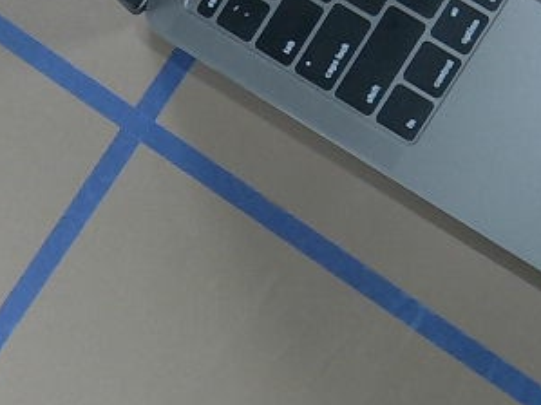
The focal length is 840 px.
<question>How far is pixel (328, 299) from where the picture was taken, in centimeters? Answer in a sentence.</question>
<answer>From where the picture was taken, pixel (328, 299) is about 32.5 centimetres away.</answer>
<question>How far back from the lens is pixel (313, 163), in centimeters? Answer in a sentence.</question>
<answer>The camera sees pixel (313, 163) at a depth of 33.2 centimetres.</answer>
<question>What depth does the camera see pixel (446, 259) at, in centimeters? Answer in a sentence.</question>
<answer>Relative to the camera, pixel (446, 259) sits at a depth of 31.9 centimetres.</answer>
